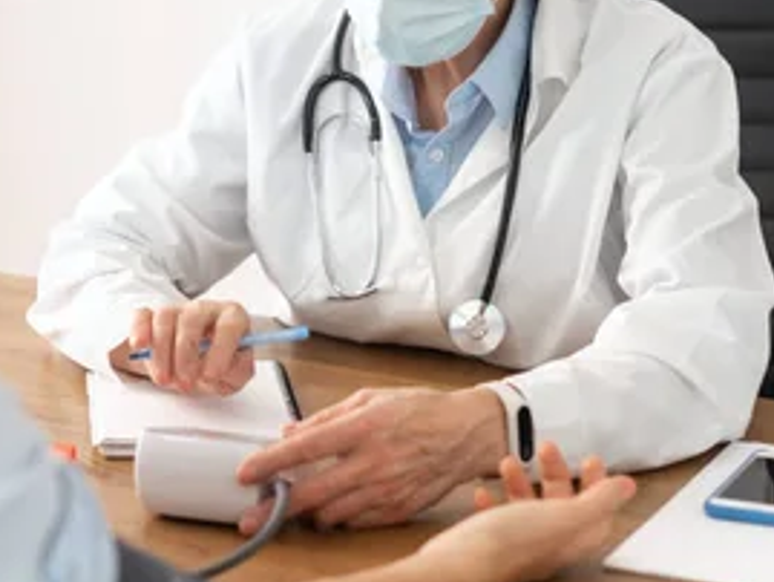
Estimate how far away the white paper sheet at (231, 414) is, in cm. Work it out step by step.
Opposite edges: (88, 417), (297, 403)
True span ~ 16.4 cm
Span in the image = sqrt((297 - 88)**2 + (417 - 403)**2) = 209 px
Focal length ~ 2180 px
Depth = focal length * true span / span in the image = 2180 * 16.4 / 209 = 171.1 cm
